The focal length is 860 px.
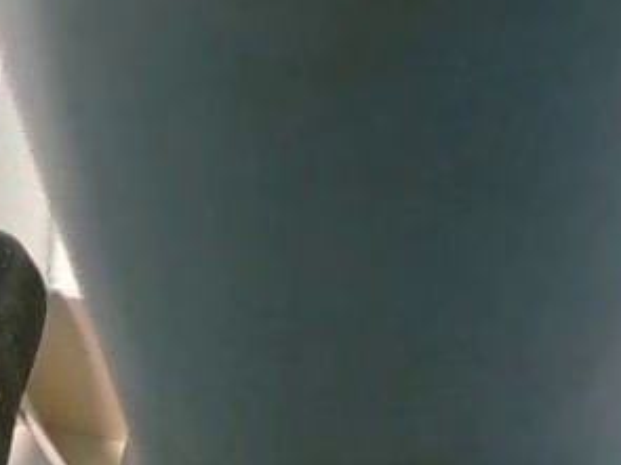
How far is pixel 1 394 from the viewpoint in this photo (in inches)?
3.02

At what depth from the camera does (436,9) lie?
0.05m

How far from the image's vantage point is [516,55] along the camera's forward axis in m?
0.05

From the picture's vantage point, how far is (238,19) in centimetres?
5.7

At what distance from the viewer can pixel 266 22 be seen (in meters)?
0.06

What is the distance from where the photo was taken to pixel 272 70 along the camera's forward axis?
0.06 meters

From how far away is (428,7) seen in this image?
52 mm

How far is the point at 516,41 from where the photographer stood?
5.4 cm

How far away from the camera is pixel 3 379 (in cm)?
7.7
